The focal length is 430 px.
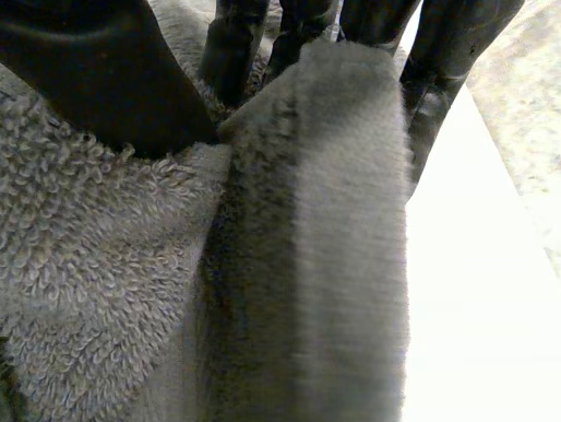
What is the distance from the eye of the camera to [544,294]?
20.21 inches

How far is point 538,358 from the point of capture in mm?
429

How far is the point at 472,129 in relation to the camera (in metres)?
0.586

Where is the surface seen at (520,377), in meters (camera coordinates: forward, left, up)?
(0.384, -0.206, -0.144)

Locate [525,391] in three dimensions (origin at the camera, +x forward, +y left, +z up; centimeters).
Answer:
(37.9, -20.8, -15.4)

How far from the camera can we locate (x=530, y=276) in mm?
510

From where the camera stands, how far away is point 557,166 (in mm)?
587

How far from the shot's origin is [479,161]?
0.558m

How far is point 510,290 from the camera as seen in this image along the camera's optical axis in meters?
0.446

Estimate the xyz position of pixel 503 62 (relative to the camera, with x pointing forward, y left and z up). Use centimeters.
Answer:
(61.9, -31.1, 20.7)

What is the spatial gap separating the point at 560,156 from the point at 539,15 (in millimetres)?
188

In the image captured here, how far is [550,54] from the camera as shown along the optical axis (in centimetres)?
58.3

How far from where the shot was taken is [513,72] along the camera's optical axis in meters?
0.612
